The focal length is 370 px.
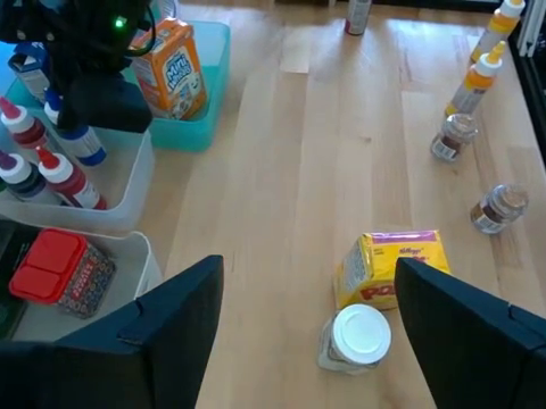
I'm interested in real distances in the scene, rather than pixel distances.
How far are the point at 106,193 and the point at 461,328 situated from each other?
18.10 inches

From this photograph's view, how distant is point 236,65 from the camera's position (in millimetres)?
576

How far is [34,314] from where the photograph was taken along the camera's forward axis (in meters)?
0.39

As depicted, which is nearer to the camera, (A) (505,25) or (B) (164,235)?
(B) (164,235)

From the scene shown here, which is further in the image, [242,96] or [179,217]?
[242,96]

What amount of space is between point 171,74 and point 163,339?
43.3cm

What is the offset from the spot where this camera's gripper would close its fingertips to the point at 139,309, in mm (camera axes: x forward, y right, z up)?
(-39, -36, 0)

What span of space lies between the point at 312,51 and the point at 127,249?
0.42 meters

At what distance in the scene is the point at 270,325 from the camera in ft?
1.27

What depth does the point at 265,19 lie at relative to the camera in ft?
2.07

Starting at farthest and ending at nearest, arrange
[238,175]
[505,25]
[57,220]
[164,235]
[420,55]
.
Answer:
[420,55], [505,25], [238,175], [164,235], [57,220]

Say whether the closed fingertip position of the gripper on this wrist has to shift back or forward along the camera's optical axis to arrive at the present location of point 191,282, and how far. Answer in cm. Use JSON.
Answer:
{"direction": "back", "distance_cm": 2.5}

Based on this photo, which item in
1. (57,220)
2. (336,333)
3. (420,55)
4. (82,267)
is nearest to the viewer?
(336,333)

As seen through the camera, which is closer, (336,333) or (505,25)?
(336,333)

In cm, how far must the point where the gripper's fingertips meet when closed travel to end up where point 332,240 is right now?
33.2

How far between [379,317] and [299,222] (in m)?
0.18

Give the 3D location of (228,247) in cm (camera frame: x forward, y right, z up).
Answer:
(42.9, -5.2, -5.0)

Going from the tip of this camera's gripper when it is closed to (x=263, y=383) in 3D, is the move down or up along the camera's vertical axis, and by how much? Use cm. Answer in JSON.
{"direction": "down", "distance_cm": 15.7}

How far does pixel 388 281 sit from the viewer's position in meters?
0.29

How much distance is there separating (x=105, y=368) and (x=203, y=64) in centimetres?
58.4

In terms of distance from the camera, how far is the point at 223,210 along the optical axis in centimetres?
45.3

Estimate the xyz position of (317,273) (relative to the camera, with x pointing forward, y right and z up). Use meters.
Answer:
(0.416, 0.051, -0.078)

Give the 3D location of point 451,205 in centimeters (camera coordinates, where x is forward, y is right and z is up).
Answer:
(46.1, 22.4, -0.1)

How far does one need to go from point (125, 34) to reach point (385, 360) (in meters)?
0.39

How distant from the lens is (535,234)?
0.44 m

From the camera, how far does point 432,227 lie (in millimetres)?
446

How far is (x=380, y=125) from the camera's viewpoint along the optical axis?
1.710 ft
